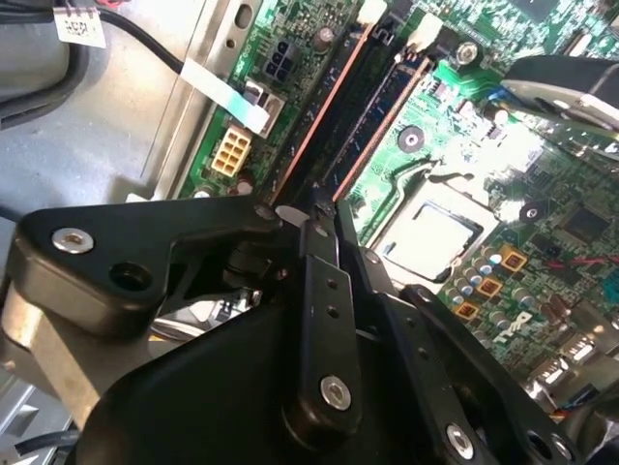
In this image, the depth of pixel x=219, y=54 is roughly 16.0 cm.
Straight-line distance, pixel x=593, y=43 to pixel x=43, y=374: 21.1 cm.
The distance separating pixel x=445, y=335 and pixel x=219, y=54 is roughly 13.9 cm.
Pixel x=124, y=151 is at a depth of 18.4 cm.
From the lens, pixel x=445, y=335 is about 10.4 cm away.
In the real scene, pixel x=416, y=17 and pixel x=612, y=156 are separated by 8.0 cm, point to point.
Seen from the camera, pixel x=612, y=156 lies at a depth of 12.2 cm.
